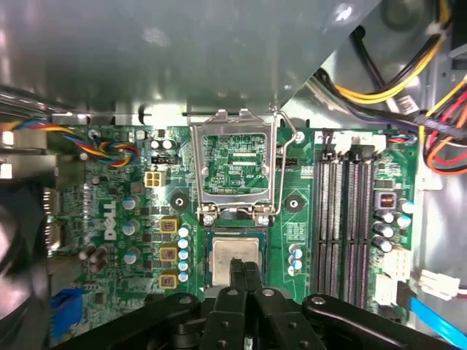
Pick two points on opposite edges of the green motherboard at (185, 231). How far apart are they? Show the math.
True size ≈ 23.5 cm
Endpoints: (61, 230), (410, 234)
Size in pixels = √((410 − 61)² + (234 − 230)²) = 349 px
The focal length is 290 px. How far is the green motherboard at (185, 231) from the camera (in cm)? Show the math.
Distance from the camera = focal length × true size / size in pixels = 290 × 23.5 / 349 = 19.5 cm
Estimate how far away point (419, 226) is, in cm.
20.2
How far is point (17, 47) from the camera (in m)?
0.078
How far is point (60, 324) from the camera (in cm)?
17.4
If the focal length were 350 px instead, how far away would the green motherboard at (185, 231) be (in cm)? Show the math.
Distance from the camera = focal length × true size / size in pixels = 350 × 23.5 / 349 = 23.6 cm
